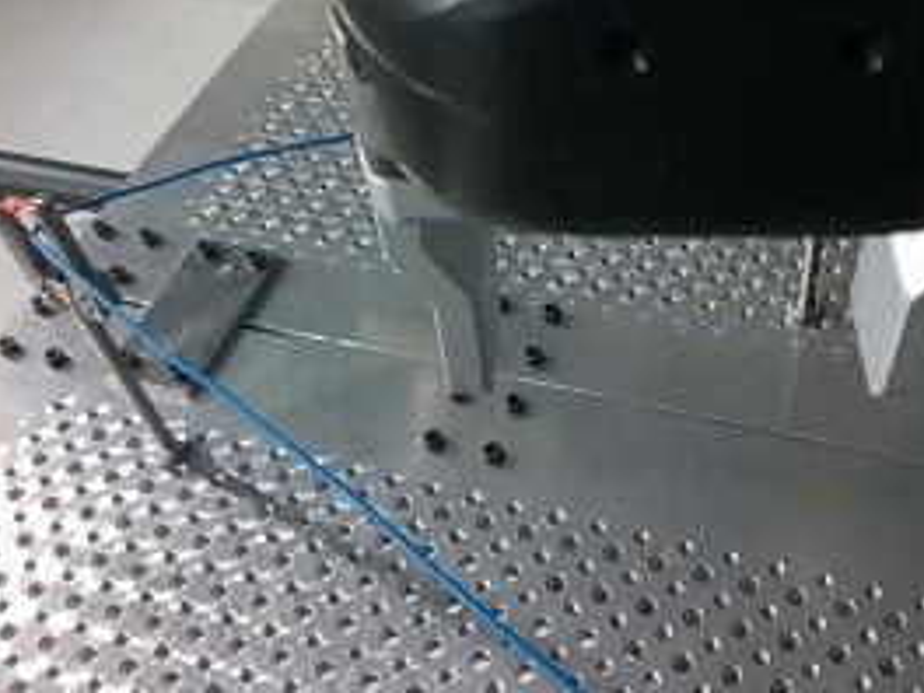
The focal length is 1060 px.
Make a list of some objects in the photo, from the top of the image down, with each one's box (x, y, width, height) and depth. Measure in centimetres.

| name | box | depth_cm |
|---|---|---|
| metal post | [32, 196, 160, 266] | 38.4 |
| metal post | [791, 238, 35, 88] | 54.4 |

